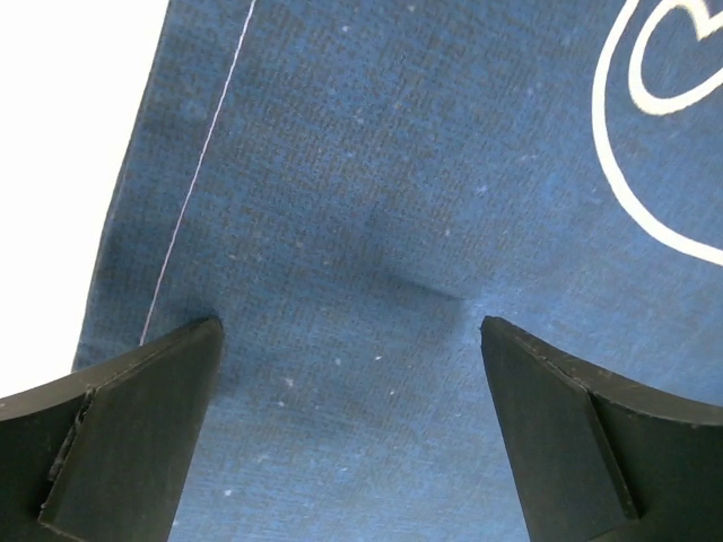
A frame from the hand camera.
Please say if the navy cloth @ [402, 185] is on the left or right of the tool. right
What advance is still needed to bring the fingertips level with the navy cloth? Report lengths in cm. Leave out the unit. 2.7
